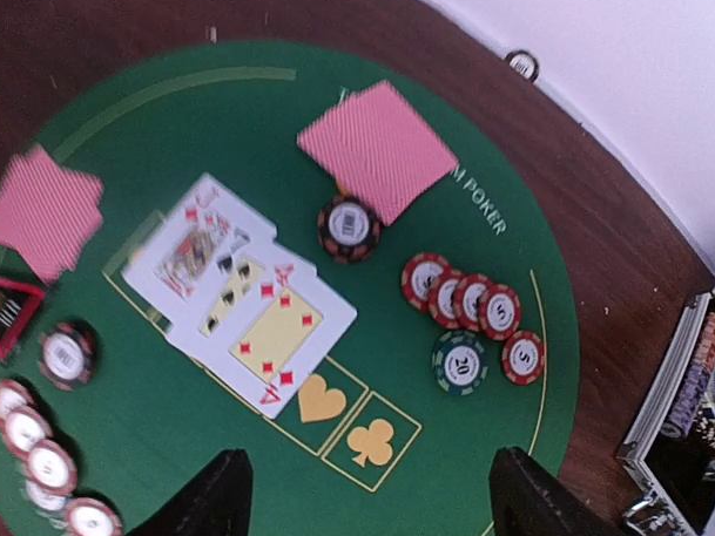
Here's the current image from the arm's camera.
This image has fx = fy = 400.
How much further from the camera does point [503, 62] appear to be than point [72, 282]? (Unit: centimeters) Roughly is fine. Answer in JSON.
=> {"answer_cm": 12}
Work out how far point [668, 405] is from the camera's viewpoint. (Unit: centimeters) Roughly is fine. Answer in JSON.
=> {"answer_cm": 27}
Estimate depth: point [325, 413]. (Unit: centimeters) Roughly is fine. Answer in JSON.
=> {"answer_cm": 24}
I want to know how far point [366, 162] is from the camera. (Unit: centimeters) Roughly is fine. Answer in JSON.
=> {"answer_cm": 27}
